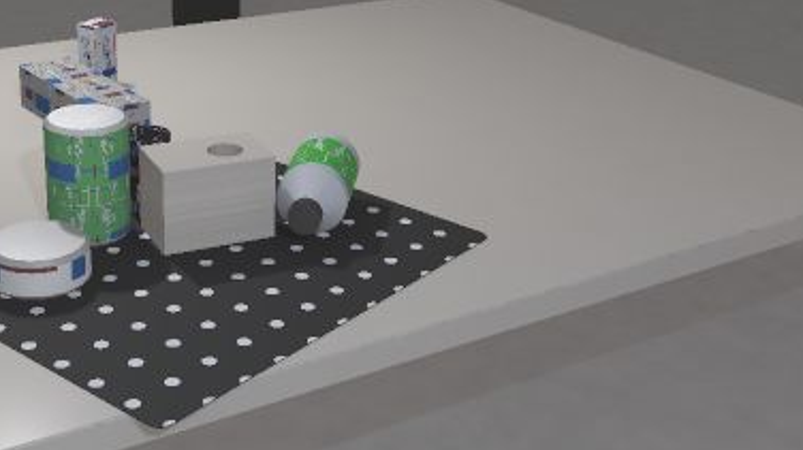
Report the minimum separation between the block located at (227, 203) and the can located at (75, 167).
9 mm

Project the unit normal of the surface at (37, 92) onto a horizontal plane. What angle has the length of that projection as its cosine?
1 deg

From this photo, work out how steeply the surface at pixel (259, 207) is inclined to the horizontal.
90 deg

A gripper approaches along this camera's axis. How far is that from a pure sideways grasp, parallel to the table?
25 deg

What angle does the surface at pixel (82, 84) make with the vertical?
90 deg

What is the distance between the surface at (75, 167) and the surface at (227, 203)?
135 mm

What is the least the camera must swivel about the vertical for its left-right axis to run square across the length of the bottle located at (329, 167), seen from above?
4 deg

